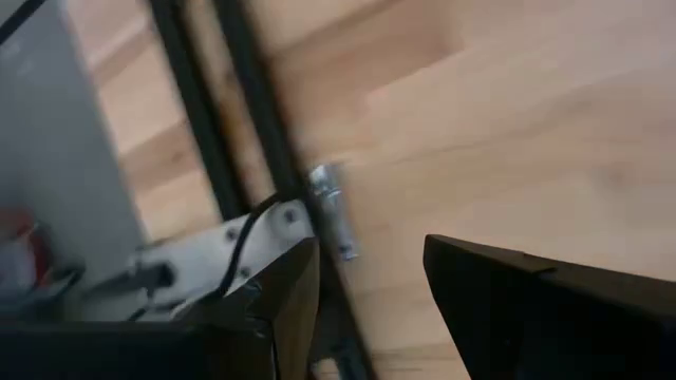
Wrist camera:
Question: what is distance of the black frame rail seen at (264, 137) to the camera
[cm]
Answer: 23.8 centimetres.

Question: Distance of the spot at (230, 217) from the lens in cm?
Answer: 25.4 centimetres.

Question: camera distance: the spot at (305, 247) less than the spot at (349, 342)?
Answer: Yep.

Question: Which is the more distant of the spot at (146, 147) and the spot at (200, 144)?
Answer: The spot at (146, 147).

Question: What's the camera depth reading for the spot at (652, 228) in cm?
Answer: 17.9 centimetres.

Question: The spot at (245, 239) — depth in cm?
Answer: 24.0 centimetres.

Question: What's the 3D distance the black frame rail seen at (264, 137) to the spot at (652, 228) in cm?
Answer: 23.3 centimetres.

